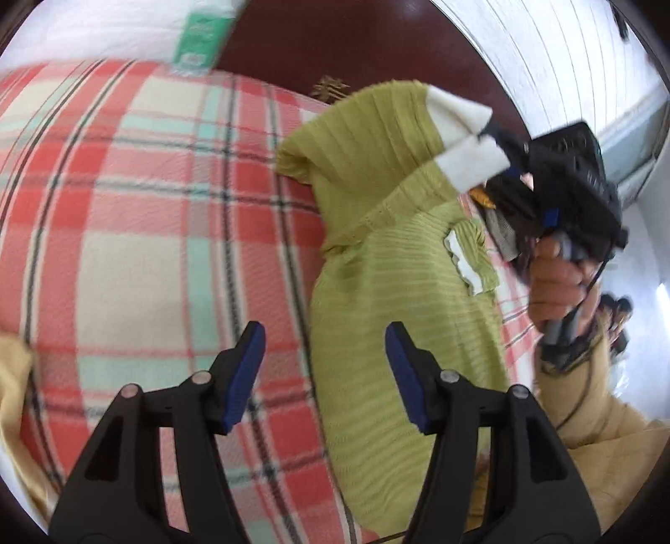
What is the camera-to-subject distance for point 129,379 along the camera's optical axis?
0.359ft

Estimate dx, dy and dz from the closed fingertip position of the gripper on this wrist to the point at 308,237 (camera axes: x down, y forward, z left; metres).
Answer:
(-0.060, 0.086, 0.016)

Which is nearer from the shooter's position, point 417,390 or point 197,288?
point 417,390

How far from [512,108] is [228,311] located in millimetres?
603

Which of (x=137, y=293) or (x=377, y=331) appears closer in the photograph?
(x=137, y=293)

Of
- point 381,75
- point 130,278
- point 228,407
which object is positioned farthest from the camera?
point 381,75

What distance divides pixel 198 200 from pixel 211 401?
0.15 metres

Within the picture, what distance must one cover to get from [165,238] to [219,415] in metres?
0.14

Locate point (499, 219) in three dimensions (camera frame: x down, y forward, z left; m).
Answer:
(-0.104, 0.467, -0.375)

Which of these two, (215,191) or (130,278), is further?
(215,191)

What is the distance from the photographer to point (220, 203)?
0.601ft

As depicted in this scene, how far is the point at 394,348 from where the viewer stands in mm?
101

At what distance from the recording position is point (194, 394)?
0.216ft

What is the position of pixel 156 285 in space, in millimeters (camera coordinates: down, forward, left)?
(11, 139, 109)

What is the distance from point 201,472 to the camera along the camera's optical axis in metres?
0.04

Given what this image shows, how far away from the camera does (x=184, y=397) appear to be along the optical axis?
64 millimetres

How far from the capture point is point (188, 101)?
0.20 meters

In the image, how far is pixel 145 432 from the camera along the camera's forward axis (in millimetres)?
52

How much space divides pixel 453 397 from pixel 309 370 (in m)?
0.13

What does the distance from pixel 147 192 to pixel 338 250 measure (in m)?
0.16

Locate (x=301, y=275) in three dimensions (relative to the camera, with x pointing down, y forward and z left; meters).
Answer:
(0.006, 0.201, 0.020)

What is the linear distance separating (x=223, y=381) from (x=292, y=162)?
0.19 meters

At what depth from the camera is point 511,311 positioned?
0.42 meters

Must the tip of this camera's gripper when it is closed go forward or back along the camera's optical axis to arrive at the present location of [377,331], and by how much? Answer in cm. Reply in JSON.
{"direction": "forward", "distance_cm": 5.0}

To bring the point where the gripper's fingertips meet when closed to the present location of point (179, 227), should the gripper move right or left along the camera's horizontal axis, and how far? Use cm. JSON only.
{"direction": "left", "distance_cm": 10.5}

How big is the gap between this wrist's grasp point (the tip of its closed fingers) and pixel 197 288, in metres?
0.09

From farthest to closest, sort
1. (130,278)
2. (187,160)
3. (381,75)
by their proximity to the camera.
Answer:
1. (381,75)
2. (187,160)
3. (130,278)
